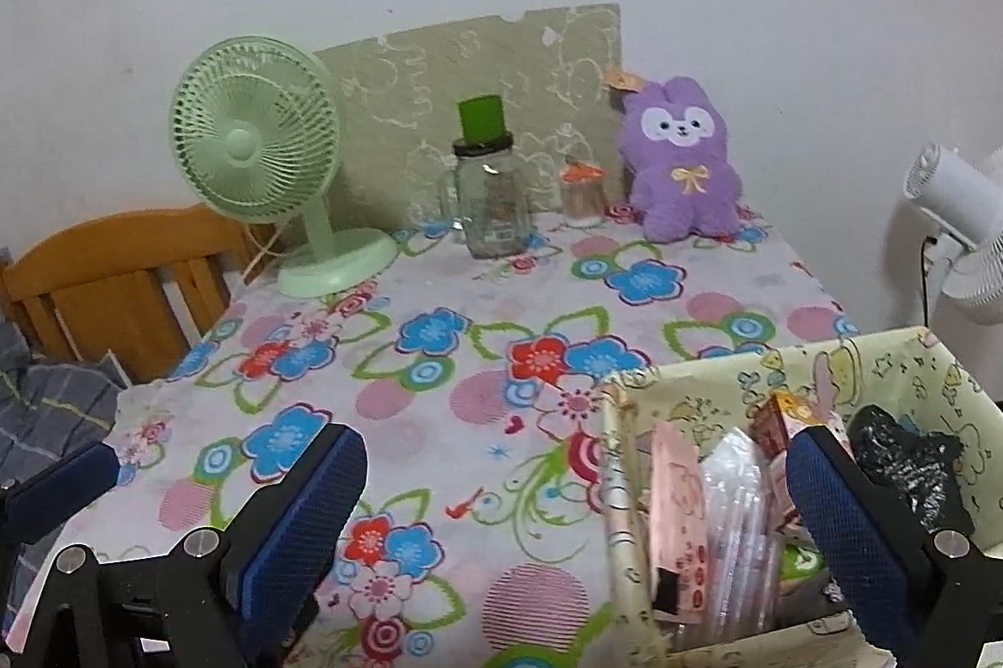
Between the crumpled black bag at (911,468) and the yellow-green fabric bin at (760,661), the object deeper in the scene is the crumpled black bag.
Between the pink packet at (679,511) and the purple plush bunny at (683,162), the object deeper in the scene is the purple plush bunny.
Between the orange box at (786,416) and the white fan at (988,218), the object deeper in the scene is the white fan.
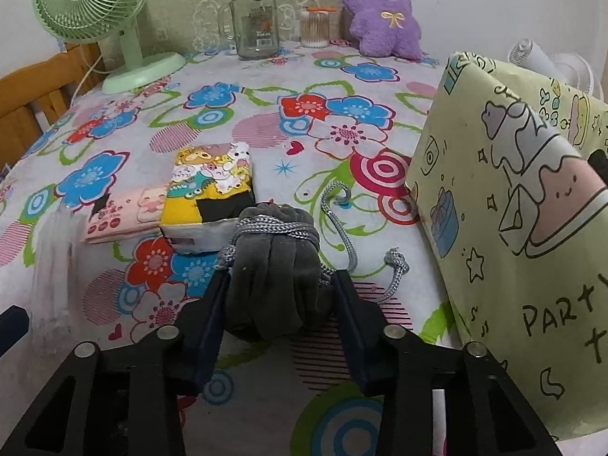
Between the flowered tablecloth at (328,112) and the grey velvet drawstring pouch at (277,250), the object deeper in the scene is the flowered tablecloth.
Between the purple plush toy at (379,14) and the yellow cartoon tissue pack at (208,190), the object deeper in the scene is the purple plush toy.
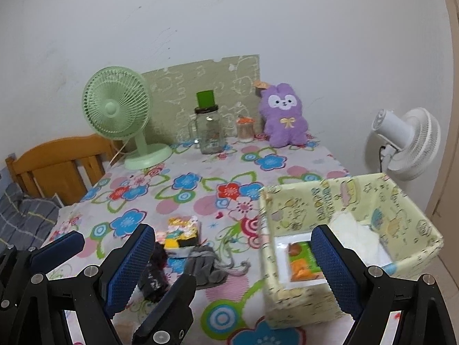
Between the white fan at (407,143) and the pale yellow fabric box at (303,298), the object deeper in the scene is the white fan.
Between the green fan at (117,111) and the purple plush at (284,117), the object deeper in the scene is the purple plush.
